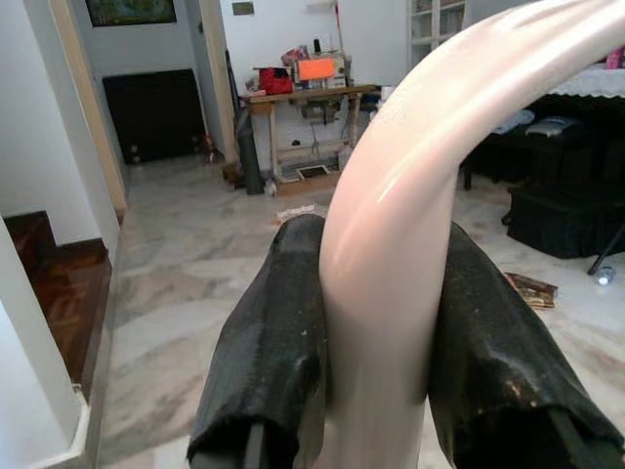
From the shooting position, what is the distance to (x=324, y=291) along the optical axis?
0.06m

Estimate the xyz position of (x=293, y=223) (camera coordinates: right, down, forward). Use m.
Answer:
(-0.004, -0.001, 0.079)

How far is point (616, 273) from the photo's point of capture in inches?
59.10

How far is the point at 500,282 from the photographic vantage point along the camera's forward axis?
6.8 centimetres

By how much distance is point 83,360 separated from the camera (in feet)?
3.44

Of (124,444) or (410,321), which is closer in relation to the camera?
(410,321)

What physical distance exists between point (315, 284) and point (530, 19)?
55 mm

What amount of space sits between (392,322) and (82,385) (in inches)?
46.56

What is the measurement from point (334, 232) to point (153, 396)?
4.134ft

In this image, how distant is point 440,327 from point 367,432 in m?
0.03

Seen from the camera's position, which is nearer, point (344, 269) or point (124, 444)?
point (344, 269)

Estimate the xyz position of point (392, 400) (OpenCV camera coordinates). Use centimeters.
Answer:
(1.4, 3.1, 7.0)

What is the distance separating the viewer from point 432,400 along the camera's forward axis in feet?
0.23

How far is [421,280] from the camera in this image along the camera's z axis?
61 mm

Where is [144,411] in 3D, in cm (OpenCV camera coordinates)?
(-47.8, 51.0, 107.1)

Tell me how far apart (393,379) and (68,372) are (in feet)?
3.95

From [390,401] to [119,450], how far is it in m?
1.16

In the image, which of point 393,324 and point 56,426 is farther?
point 56,426

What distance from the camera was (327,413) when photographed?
7.1cm

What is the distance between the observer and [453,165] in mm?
57

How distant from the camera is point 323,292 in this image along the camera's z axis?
6.4cm
